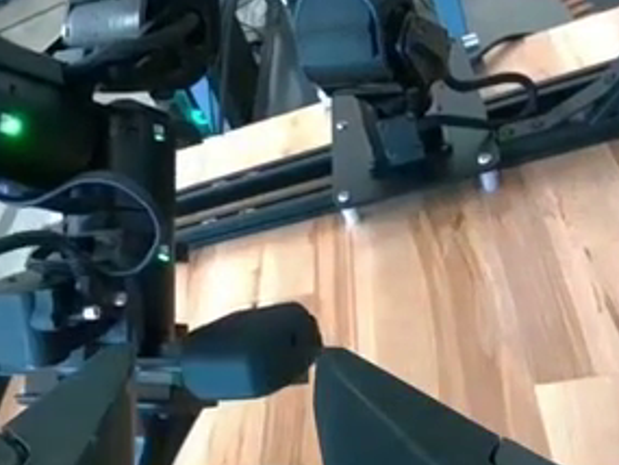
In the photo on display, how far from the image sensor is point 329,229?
0.605 metres

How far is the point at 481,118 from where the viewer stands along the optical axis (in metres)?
0.593

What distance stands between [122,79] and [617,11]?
0.549m

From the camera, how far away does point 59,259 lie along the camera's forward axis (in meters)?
0.309

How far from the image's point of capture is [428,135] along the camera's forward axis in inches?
23.16

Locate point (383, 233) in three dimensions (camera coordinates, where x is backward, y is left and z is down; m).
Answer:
(-0.579, -0.055, 0.001)

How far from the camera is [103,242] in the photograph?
30.9 centimetres

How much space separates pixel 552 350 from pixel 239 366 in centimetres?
23.9

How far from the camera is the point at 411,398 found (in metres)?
0.089

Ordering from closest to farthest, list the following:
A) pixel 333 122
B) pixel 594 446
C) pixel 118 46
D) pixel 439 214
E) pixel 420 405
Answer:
pixel 420 405 → pixel 118 46 → pixel 594 446 → pixel 439 214 → pixel 333 122

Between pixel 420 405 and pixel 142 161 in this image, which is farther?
pixel 142 161

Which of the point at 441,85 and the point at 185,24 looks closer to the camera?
the point at 185,24

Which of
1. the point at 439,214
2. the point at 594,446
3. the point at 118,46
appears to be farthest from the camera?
the point at 439,214

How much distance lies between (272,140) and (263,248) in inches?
6.88

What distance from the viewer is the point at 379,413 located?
0.085 metres

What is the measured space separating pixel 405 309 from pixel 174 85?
25.2cm

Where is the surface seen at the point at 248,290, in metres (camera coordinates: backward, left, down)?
(-0.577, 0.051, 0.047)

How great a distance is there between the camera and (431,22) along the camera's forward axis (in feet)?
1.751

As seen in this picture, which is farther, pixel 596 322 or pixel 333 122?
pixel 333 122

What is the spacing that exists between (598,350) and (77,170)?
0.312 meters

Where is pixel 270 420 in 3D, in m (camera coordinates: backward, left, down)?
(-0.470, 0.027, 0.126)

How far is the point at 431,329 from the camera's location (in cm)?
48.8
